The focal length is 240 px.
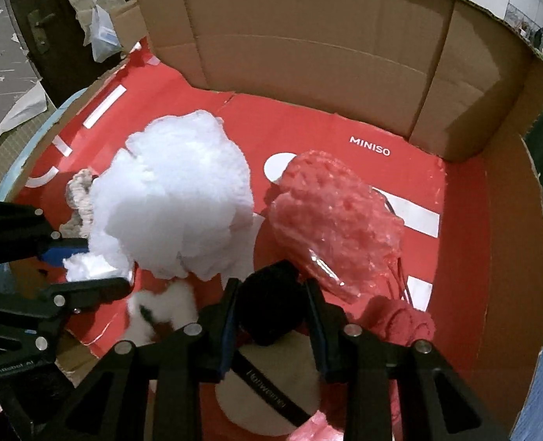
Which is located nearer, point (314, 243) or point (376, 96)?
point (314, 243)

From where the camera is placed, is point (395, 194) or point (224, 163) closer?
point (224, 163)

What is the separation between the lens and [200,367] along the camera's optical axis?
2.44 inches

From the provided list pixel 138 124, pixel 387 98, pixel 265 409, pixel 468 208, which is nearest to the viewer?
pixel 265 409

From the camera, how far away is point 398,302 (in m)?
0.103

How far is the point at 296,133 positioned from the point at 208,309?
0.149 meters

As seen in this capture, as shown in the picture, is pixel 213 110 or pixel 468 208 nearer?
pixel 468 208

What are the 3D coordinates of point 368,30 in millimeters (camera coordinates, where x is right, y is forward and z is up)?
(65, 113, 128)

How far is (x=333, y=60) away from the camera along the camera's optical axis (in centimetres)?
14.8

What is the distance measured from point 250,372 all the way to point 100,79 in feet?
0.887

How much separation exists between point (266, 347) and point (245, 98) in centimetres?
20.9

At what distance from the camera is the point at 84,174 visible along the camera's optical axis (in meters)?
0.144

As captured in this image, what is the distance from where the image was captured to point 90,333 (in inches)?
4.22

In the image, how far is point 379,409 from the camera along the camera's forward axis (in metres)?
0.040

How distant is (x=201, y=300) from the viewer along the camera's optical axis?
4.95 inches

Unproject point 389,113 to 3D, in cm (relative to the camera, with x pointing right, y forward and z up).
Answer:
(9.4, 16.2, 8.6)

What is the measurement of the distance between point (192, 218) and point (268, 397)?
9.0 cm

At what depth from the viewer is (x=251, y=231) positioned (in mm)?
144

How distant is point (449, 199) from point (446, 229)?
2.8 centimetres

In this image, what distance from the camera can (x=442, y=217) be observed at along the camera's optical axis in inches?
5.60

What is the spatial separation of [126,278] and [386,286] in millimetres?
153

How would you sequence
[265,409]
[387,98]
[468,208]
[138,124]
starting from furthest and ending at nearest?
[138,124] → [387,98] → [468,208] → [265,409]

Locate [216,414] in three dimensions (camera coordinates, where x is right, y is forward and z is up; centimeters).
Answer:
(-2.9, 9.3, -10.1)
